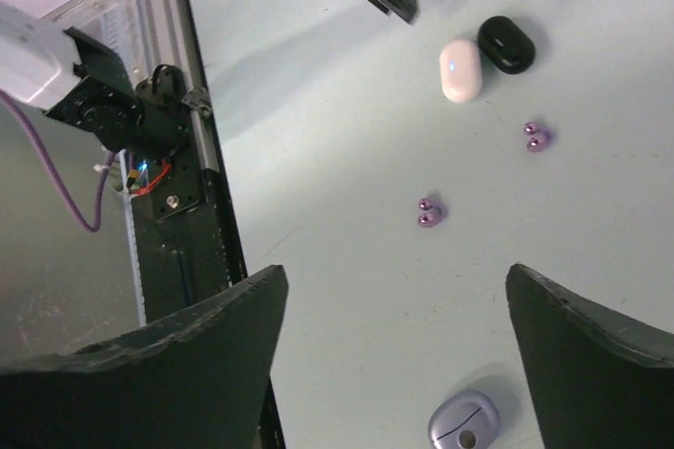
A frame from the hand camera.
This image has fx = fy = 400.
how far is the charging case at <461, 65> off the gripper centerline, left or right?
=> 63 millimetres right.
In this image, how far are the gripper's fingertips from the black oval case at <505, 44>?
=> Roughly 321 millimetres.
How far forward along the gripper's pointing direction does the charging case at <461, 65> sit relative to the gripper's fingertips?
=> Roughly 289 millimetres.
